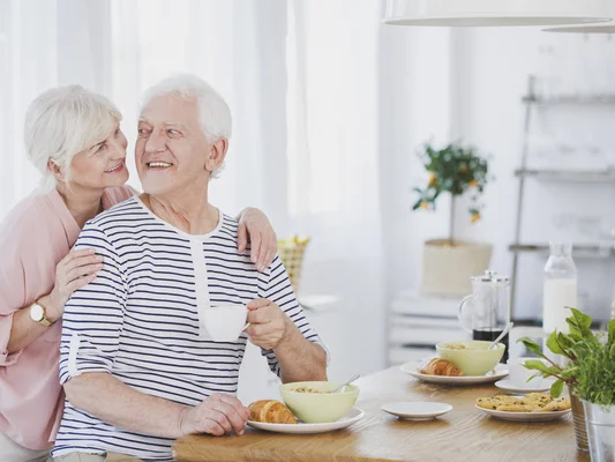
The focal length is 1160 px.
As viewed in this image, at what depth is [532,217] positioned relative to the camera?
623 cm

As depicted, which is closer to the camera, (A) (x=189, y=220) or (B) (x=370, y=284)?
(A) (x=189, y=220)

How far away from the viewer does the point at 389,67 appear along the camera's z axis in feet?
19.8

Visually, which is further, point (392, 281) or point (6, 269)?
point (392, 281)

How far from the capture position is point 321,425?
2181mm

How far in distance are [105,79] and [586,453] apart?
198 centimetres

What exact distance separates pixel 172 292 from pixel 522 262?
4.08 m

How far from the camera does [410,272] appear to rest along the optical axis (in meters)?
6.36

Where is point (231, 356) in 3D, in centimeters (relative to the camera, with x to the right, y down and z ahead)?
(-17, 28, 259)

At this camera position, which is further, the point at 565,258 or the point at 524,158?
the point at 524,158

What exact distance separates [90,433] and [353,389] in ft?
1.87

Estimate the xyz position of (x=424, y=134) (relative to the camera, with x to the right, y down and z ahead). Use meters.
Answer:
(0.63, -0.52, 6.30)

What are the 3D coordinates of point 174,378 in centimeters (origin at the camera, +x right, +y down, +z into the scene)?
(-29, 32, 250)

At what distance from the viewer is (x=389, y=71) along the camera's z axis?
238 inches

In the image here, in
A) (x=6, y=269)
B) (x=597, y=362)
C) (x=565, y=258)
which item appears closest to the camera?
(x=597, y=362)

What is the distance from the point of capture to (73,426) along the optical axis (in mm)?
2450

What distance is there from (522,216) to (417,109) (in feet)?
2.66

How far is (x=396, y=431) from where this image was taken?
223cm

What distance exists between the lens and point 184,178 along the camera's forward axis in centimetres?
259

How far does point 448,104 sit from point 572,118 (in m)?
0.66

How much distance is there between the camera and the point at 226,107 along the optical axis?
272cm

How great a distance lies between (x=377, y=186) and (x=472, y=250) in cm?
59

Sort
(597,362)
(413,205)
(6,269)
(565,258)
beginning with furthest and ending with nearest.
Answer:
(413,205), (565,258), (6,269), (597,362)
